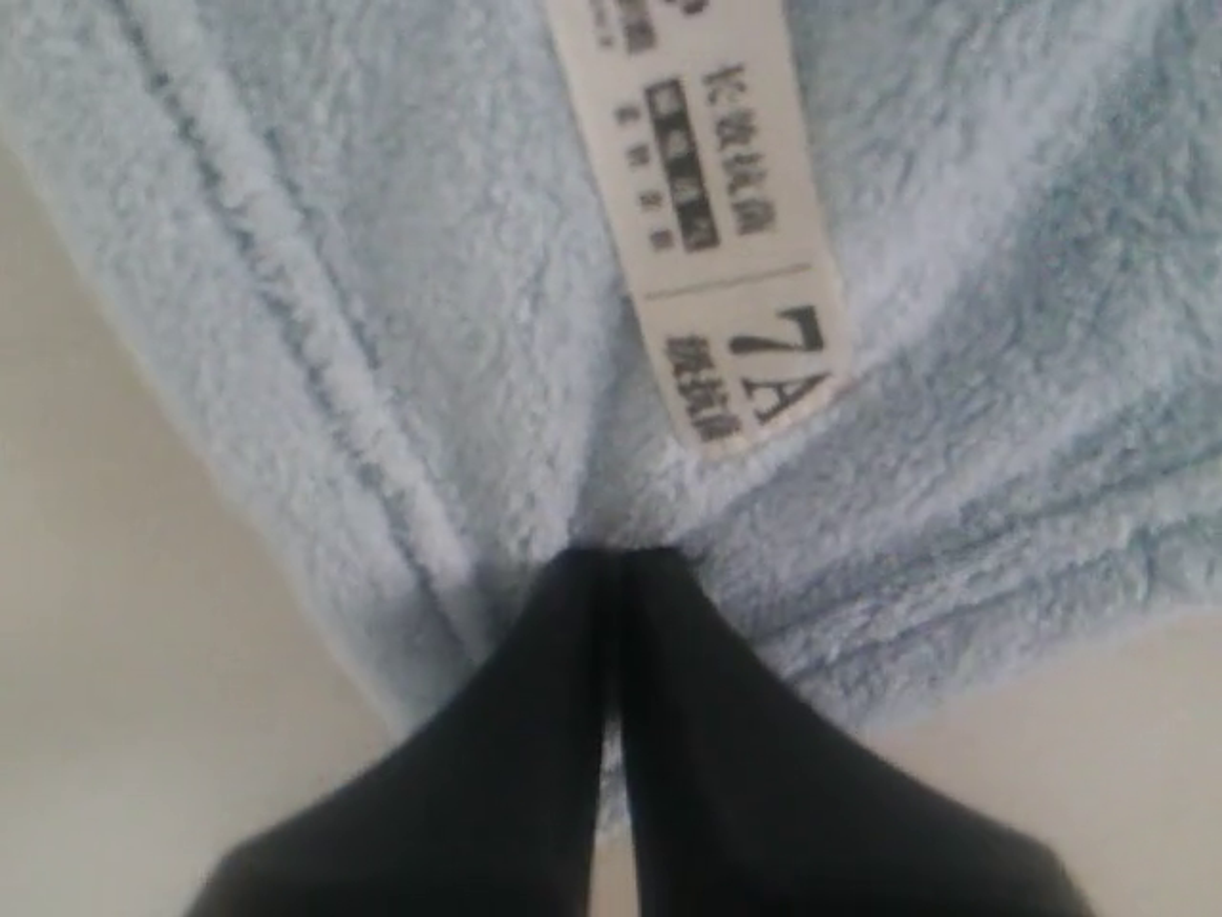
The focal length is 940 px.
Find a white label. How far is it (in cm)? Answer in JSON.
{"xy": [715, 211], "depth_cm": 9.5}
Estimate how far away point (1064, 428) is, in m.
0.103
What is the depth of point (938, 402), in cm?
10.3
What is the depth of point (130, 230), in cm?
9.5
